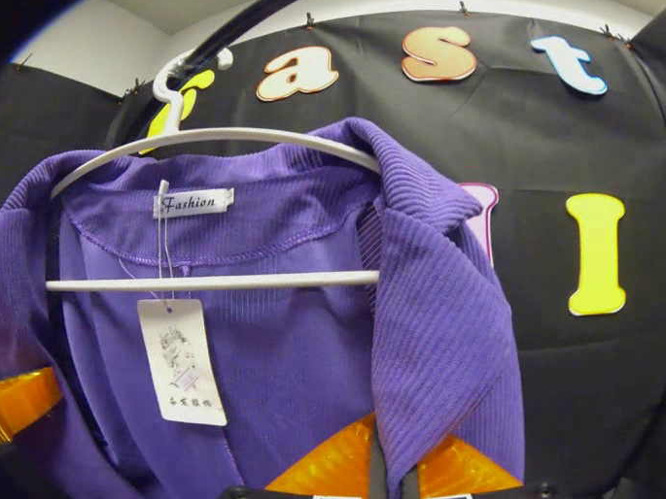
Of point (611, 235) and the purple ribbed jacket at (269, 346), the lower depth value goes to the purple ribbed jacket at (269, 346).
Between the white paper tag at (182, 360) and point (628, 398), the one more in the foreground is the white paper tag at (182, 360).
The distance from the camera to point (426, 112) is 64.6 centimetres.
Point (550, 179) appears at a camera distance of 53.0 centimetres.
Point (494, 223) appears at a camera distance of 55.4 centimetres.
Point (186, 224) appears at a camera distance of 17.2 centimetres.
Point (259, 54) sits 81.8 centimetres from the camera.
